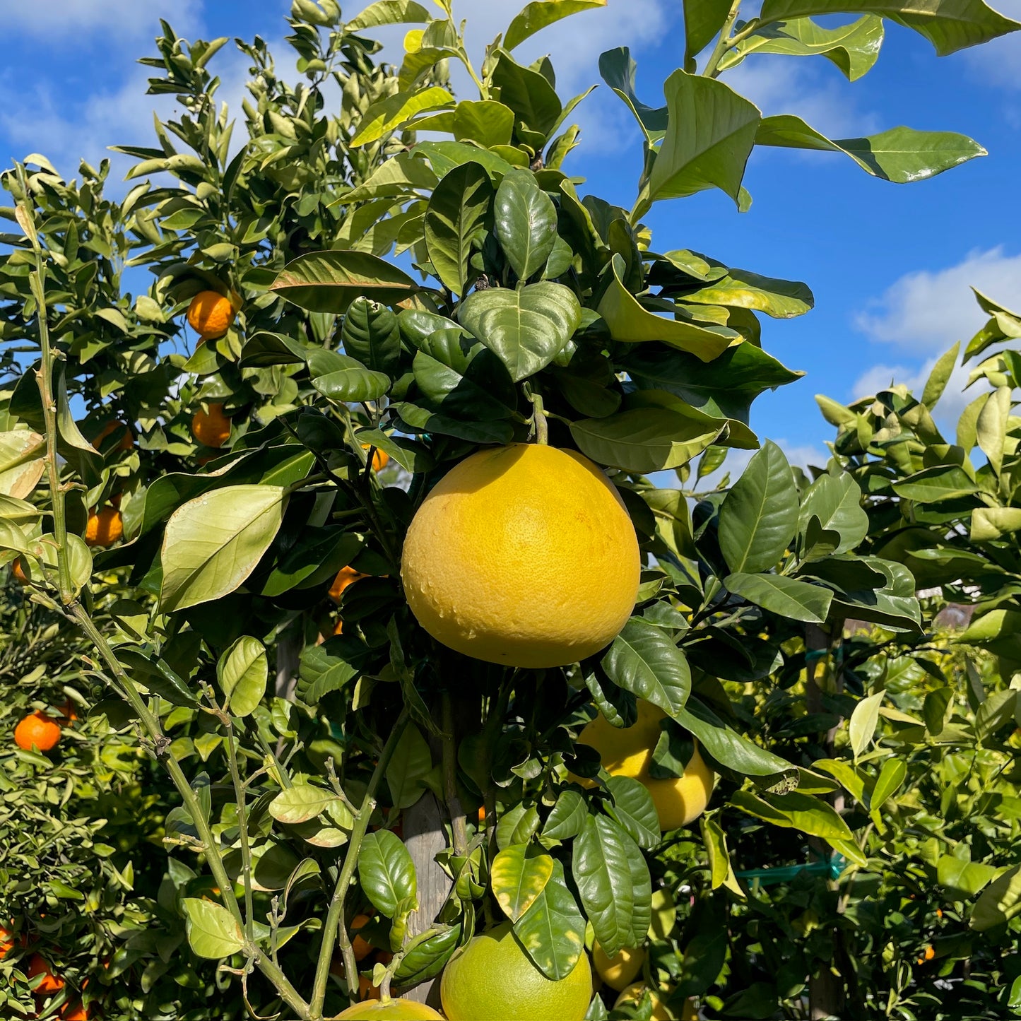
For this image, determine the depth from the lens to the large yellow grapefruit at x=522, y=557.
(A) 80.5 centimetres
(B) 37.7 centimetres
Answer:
A
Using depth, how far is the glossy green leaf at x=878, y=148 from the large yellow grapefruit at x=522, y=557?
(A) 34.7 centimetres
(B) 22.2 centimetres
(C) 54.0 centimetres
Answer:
A
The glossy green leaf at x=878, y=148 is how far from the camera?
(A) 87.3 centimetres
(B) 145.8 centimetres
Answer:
A
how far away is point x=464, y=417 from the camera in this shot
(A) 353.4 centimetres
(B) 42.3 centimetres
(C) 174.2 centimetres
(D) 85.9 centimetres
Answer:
D
